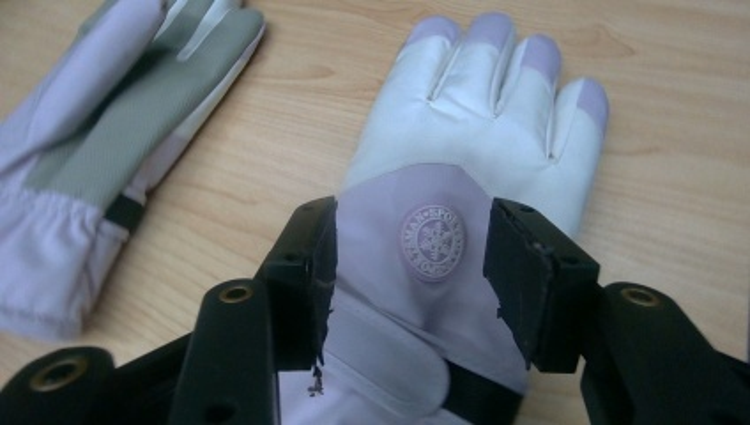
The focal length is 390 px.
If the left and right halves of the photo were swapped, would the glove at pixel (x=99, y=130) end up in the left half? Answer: no
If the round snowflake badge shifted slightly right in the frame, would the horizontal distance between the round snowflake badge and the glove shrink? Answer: no
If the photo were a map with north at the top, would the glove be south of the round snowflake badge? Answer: no
